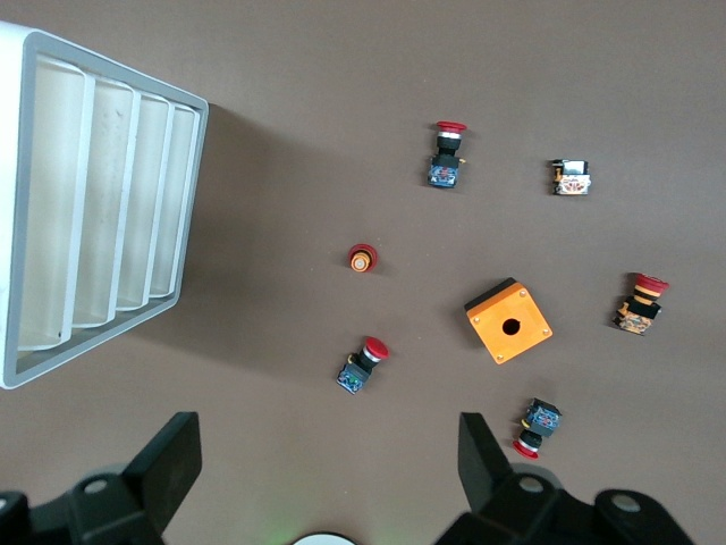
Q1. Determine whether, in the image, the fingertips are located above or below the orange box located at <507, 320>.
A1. Below

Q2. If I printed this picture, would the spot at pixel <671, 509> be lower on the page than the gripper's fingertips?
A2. Yes

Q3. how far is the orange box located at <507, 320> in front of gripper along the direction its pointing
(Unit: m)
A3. 0.381 m

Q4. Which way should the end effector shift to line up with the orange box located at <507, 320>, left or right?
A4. Right

